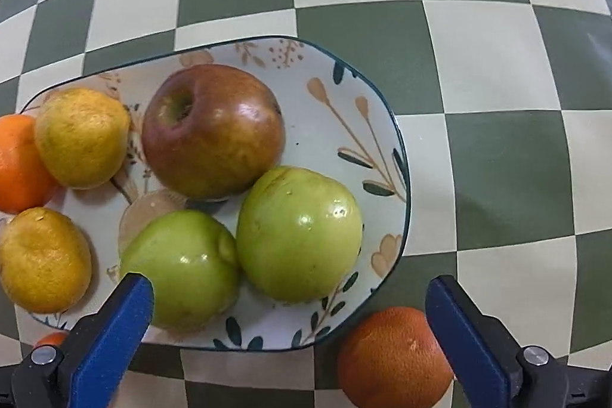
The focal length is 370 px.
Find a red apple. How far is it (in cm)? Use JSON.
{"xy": [212, 130], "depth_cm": 14.1}
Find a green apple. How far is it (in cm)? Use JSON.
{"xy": [298, 219], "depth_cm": 13.8}
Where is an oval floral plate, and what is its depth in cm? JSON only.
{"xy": [338, 123], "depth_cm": 18.4}
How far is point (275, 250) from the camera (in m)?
0.140
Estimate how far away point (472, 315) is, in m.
0.085
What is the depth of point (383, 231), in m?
0.166
